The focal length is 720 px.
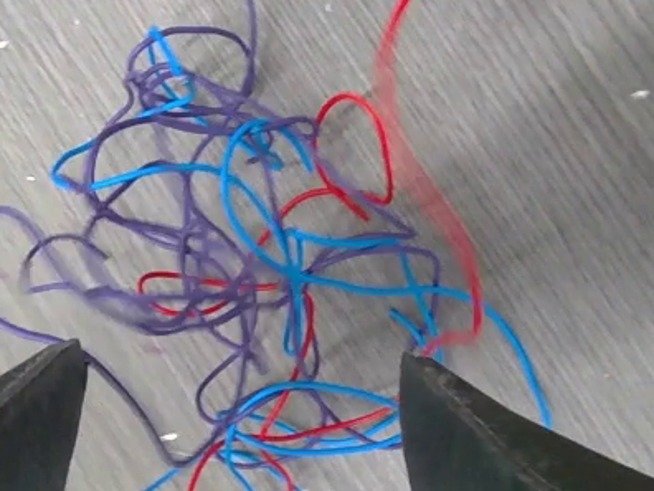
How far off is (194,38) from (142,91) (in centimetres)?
2.6

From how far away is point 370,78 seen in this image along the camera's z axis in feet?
0.735

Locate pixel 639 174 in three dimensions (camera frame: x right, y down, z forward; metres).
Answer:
(0.086, -0.019, 0.210)

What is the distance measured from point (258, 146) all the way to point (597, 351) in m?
0.123

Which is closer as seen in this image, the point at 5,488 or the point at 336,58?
the point at 5,488

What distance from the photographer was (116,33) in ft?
0.796

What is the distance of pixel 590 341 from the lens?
22.1 centimetres

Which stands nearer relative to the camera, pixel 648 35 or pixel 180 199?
pixel 648 35

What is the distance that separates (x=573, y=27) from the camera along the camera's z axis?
20.8 cm

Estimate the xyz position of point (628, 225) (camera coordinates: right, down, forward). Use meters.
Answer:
(0.085, -0.005, 0.213)

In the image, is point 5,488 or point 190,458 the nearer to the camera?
point 5,488

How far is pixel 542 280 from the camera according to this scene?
0.728ft

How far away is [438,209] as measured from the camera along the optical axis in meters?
0.226

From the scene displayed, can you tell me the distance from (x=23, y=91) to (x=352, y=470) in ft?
0.597

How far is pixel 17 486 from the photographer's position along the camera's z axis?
10.4 centimetres

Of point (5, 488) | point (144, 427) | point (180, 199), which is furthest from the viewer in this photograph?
point (144, 427)

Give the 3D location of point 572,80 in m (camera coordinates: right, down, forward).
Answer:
(0.068, -0.046, 0.210)

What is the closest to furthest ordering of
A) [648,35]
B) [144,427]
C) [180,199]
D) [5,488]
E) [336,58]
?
[5,488] → [648,35] → [336,58] → [180,199] → [144,427]

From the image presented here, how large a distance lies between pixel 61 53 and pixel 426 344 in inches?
6.39

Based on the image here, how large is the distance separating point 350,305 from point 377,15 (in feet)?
0.297

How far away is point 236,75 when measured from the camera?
234 mm

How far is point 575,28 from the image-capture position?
208 millimetres
